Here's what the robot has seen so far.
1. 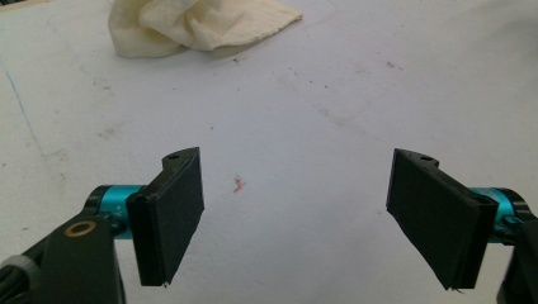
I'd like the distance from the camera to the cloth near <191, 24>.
approximately 25 cm
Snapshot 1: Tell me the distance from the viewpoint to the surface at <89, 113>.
approximately 21 cm
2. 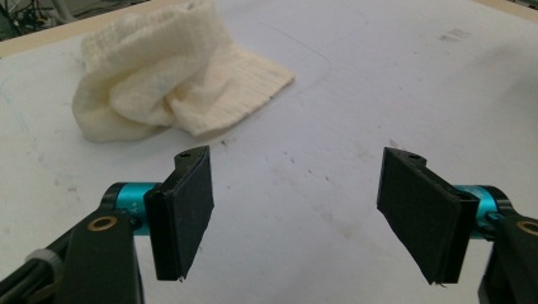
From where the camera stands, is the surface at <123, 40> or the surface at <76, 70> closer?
the surface at <123, 40>
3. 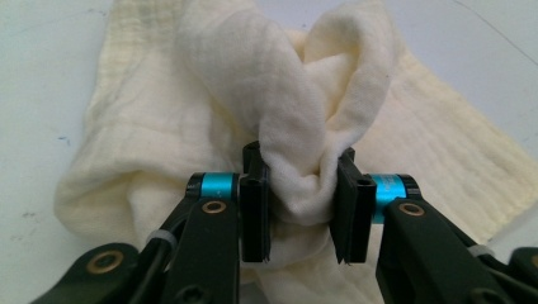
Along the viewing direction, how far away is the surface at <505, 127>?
approximately 14 cm
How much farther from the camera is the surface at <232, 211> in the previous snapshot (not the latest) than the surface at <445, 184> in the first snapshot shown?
12 cm
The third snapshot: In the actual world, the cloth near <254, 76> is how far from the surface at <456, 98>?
approximately 12 cm
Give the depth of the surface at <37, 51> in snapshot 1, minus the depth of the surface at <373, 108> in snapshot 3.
17 cm
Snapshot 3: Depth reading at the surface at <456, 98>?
approximately 15 cm
